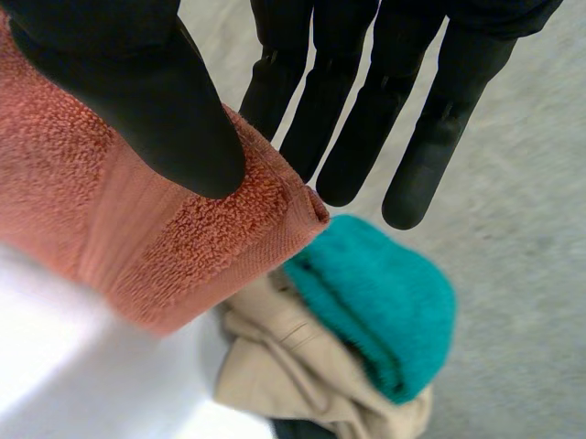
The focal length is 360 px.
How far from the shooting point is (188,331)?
1.239ft

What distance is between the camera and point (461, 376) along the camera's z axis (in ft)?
2.385

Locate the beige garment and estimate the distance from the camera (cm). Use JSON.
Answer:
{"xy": [293, 375], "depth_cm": 33.2}

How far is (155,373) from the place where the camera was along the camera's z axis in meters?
0.333

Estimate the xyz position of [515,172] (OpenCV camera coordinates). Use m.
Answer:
(0.360, -0.071, 0.572)

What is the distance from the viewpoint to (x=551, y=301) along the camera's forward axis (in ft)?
1.993

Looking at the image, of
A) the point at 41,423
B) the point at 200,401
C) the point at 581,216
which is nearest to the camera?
the point at 41,423

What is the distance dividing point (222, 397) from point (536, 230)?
21.49 inches

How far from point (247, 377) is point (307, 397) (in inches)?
2.37

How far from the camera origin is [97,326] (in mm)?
325

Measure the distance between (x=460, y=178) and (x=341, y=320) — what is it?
0.414 meters

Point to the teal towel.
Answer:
(375, 301)

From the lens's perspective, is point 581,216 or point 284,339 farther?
point 581,216

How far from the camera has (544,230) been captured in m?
0.579

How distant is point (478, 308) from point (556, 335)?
0.125m

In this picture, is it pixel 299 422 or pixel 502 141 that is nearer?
pixel 299 422

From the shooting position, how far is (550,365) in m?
0.640

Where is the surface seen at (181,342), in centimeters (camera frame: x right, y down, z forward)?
(-11.0, 12.9, 36.7)

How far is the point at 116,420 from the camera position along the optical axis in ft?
0.960
